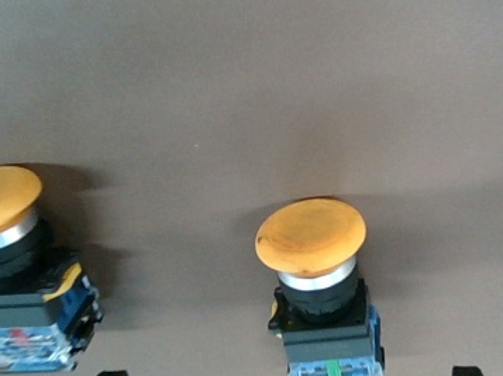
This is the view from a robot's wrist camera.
What's the camera depth reading for the yellow-capped button located at (316, 233)? Report lengths in inches.
Answer: 7.3
2 inches wide hole, the yellow-capped button located at (316, 233) pass or not
Return a boolean.
Answer: True
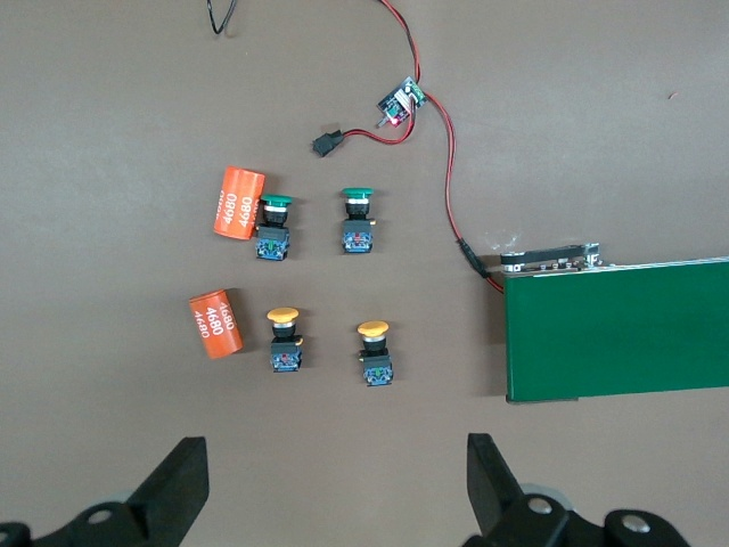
What's the camera depth reading for the black connector located at (327, 141)? Report lengths in inches.
Answer: 20.9
0.8 inches wide hole, the orange cylinder located at (213, 316) pass or not
Return a boolean.
Answer: False
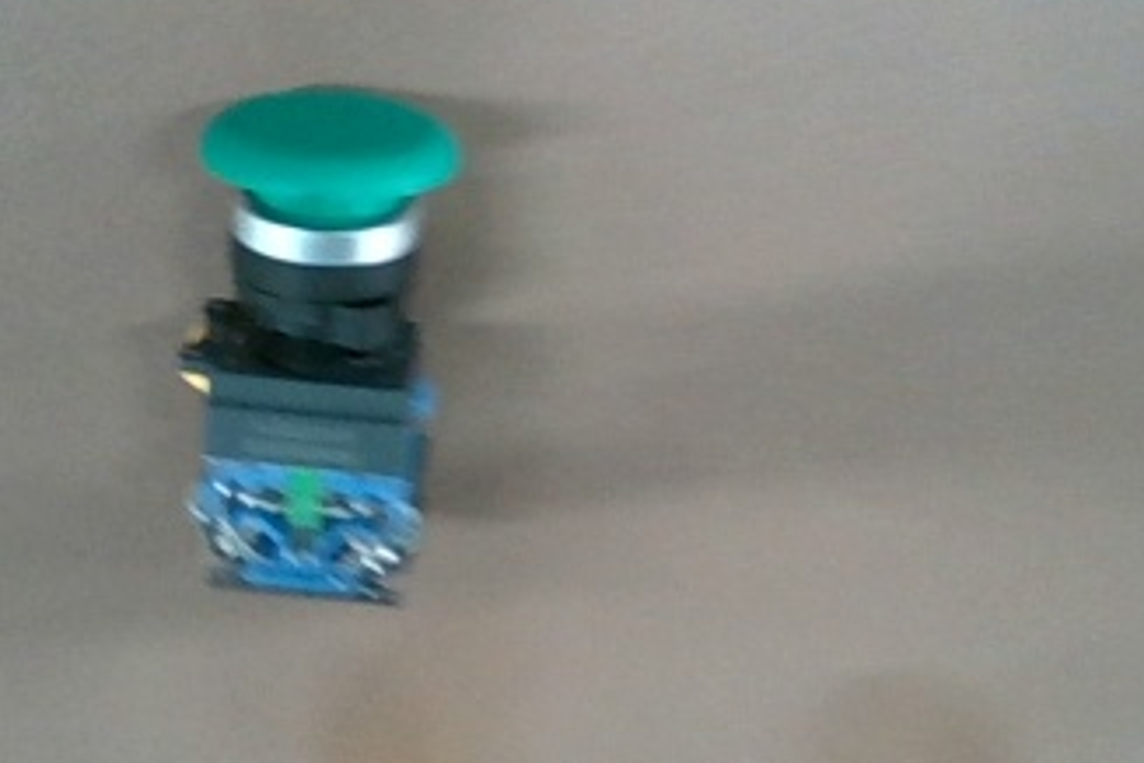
What's the camera depth reading for the green-capped button? Report lengths in inches.
Answer: 7.9
2.4 inches wide hole, the green-capped button pass or not
Return a boolean.
Answer: True
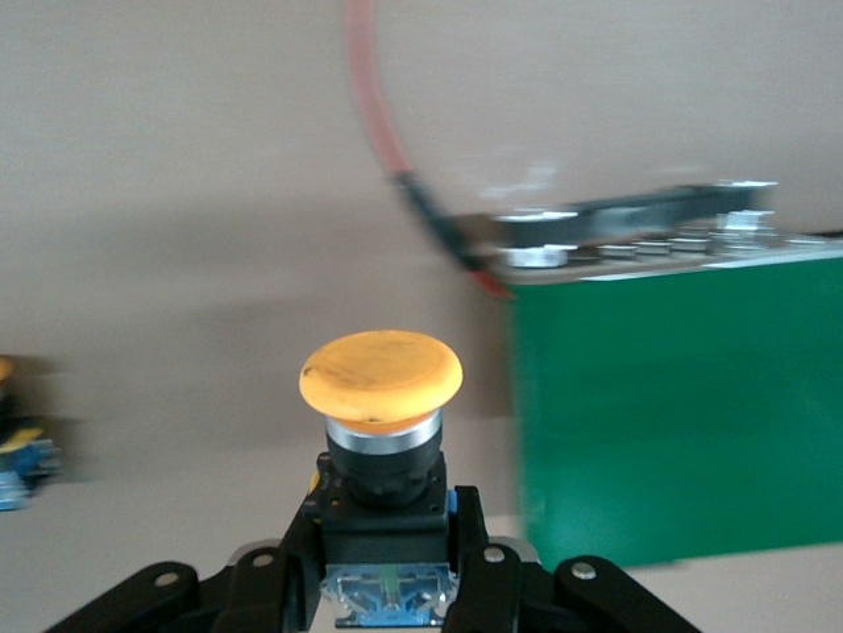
What's the camera depth reading for the yellow-capped button located at (382, 379)? Report lengths in inches.
Answer: 4.6
